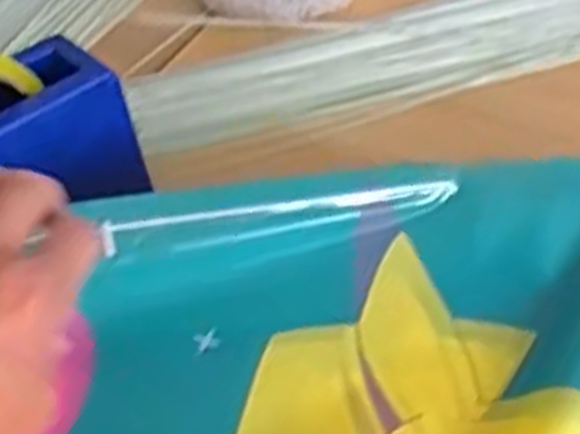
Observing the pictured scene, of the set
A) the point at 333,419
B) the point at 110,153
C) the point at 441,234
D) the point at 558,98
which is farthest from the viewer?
the point at 558,98

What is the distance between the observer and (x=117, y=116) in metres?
0.632

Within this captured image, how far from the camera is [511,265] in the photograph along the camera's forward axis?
0.549 meters

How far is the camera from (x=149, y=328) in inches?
21.12

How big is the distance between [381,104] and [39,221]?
0.350 metres

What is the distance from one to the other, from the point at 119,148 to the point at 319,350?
18.8 cm

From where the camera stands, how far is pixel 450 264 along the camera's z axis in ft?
1.817

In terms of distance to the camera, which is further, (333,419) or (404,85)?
(404,85)

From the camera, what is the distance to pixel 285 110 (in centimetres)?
73.2

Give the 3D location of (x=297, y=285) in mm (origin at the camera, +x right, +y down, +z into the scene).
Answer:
(4, 34, 553)

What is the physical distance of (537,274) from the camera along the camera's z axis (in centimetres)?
54.3

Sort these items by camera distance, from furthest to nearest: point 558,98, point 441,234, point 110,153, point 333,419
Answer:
1. point 558,98
2. point 110,153
3. point 441,234
4. point 333,419

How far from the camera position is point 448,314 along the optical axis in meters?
0.544

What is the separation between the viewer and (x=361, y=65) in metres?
0.753

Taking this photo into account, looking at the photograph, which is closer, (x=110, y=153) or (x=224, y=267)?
(x=224, y=267)

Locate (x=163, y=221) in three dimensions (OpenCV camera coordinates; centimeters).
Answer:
(-6.3, 0.2, 54.5)

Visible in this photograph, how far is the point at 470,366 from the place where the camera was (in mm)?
517

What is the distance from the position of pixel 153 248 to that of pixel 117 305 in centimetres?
3.3

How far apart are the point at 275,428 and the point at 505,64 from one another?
1.160 feet

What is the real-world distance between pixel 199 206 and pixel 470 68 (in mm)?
273

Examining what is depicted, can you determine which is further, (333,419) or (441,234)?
(441,234)

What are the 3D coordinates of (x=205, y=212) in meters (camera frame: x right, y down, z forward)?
(-0.042, -0.002, 0.551)

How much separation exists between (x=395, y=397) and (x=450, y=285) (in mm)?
72
